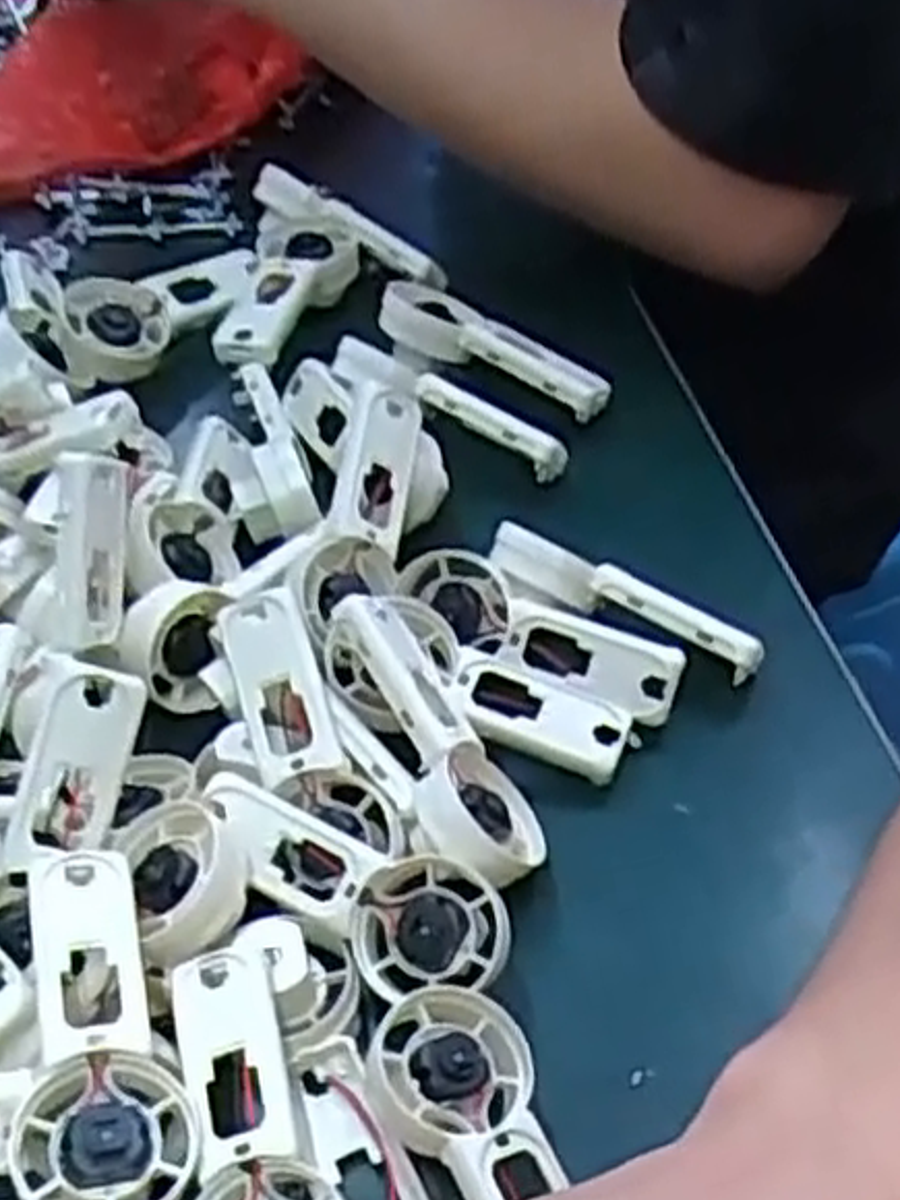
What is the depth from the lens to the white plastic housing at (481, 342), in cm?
51.9
